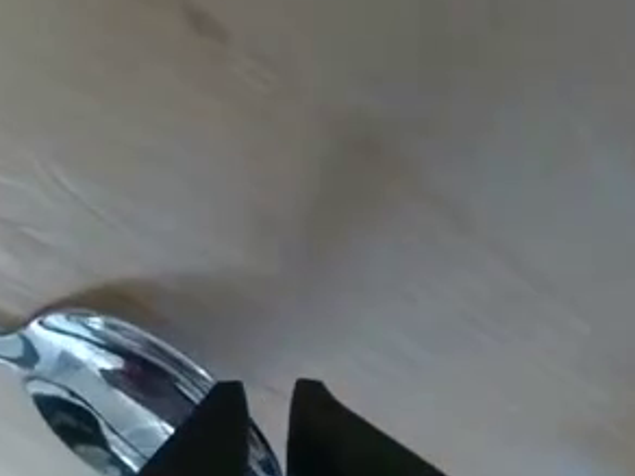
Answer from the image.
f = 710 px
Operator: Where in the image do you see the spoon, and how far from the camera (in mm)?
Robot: <111, 385>, 125 millimetres
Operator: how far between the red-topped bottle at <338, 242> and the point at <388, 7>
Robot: I don't see the red-topped bottle anywhere in the frame.
